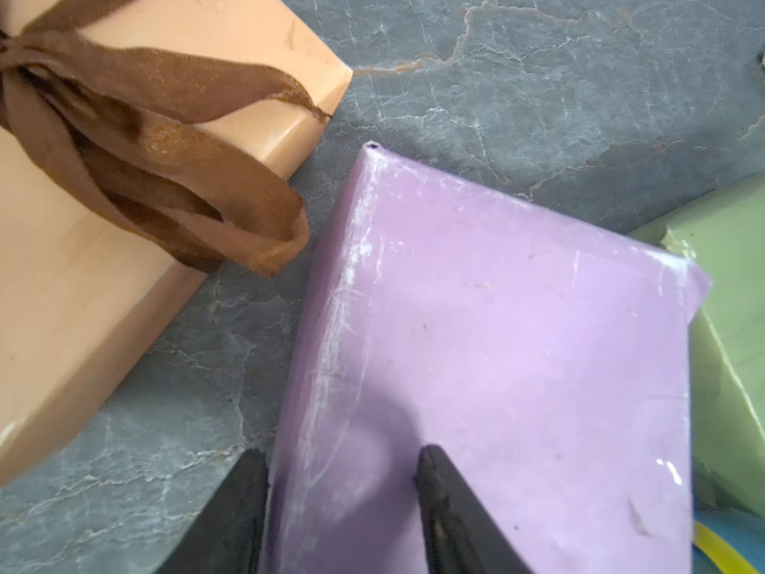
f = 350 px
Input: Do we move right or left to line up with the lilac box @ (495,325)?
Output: Right.
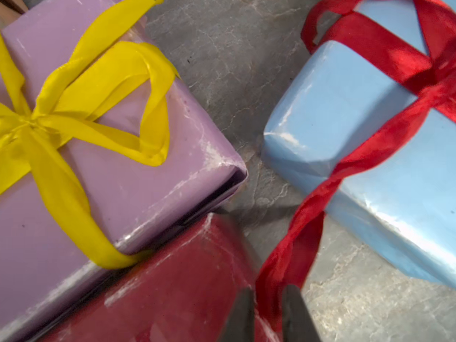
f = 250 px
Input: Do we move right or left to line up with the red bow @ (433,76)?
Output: Right.
